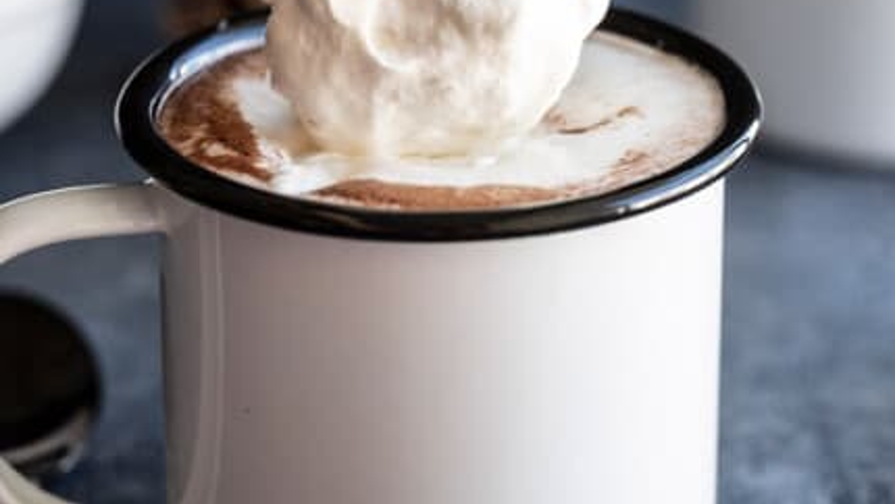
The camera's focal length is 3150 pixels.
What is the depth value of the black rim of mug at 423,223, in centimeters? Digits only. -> 40.6
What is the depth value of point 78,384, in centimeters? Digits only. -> 51.7
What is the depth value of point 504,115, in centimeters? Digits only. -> 43.6
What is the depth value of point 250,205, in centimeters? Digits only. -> 41.1
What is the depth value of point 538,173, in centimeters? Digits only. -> 43.2
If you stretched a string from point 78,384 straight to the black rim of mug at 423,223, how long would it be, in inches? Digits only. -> 5.1
